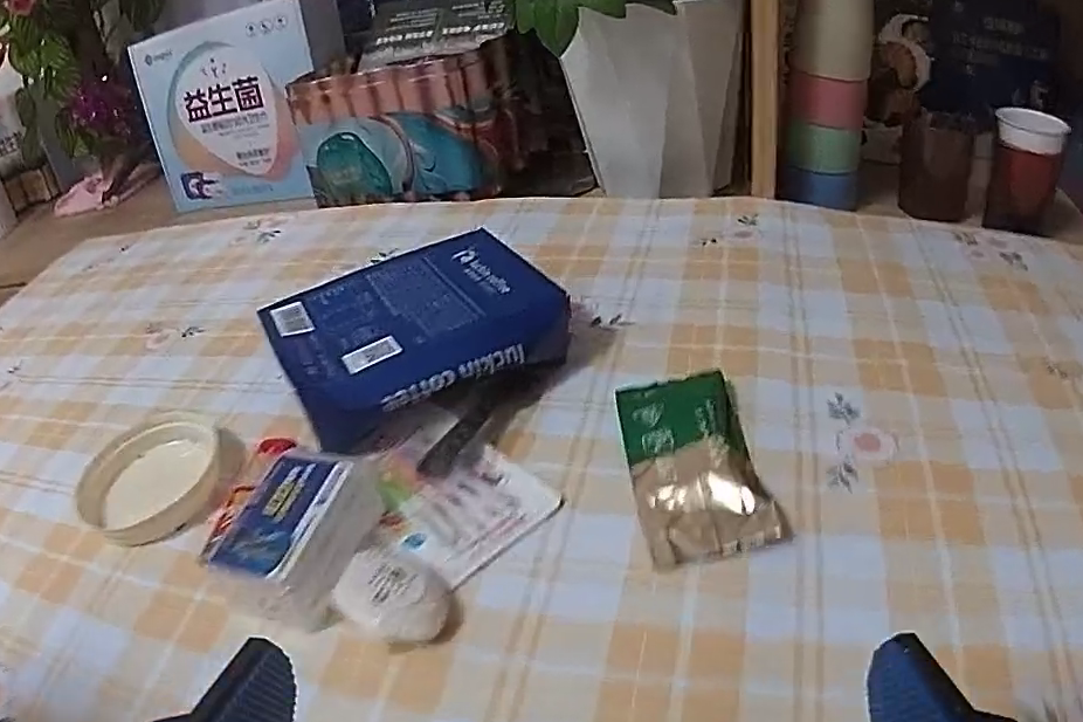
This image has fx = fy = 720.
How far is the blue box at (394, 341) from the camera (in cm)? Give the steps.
True span ≈ 14.4 cm
Edge pixels: (293, 384), (547, 278)
Span in pixels = √((547 − 293)² + (384 − 278)²) = 275 px
Distance from the camera = focal length × true span / span in pixels = 720 × 14.4 / 275 = 37.7 cm
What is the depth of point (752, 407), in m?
0.356
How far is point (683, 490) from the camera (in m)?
0.301
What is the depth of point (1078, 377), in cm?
35.6
